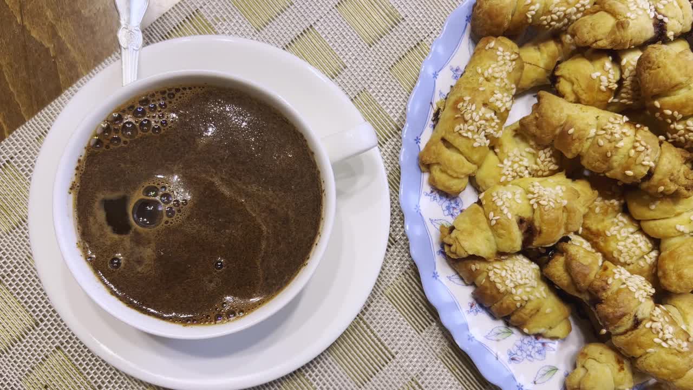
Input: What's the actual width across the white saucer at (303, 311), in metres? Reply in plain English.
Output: Width-wise, the white saucer at (303, 311) comes in at 0.145 m.
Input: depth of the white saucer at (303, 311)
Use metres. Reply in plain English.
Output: From where the picture was taken, the white saucer at (303, 311) is about 0.342 m away.
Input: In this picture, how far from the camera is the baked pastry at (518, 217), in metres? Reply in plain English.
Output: The baked pastry at (518, 217) has a depth from the camera of 0.349 m.
